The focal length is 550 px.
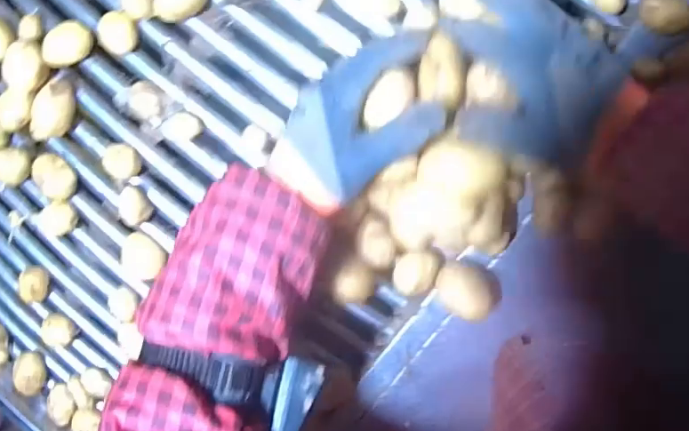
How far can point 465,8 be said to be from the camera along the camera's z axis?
1.255 feet

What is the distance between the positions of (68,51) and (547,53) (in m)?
0.41

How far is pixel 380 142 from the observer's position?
347 mm

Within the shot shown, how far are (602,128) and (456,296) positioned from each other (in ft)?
0.61

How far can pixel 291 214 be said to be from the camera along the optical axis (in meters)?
0.36

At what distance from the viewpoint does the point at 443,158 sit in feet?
1.22

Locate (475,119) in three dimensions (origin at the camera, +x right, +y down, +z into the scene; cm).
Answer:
(8.8, -6.4, 35.7)

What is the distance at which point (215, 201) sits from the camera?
14.28 inches

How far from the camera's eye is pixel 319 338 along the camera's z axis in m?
0.51

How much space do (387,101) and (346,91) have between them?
1.18 inches

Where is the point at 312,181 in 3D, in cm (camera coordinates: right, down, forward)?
(-2.1, -2.2, 36.2)

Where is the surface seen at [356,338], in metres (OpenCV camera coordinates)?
(0.009, 0.114, 0.501)

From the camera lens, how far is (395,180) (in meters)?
0.40

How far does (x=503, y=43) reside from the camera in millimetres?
348

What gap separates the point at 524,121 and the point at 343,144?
4.76 inches

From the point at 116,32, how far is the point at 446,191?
321 mm

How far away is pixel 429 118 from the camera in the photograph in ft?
1.13
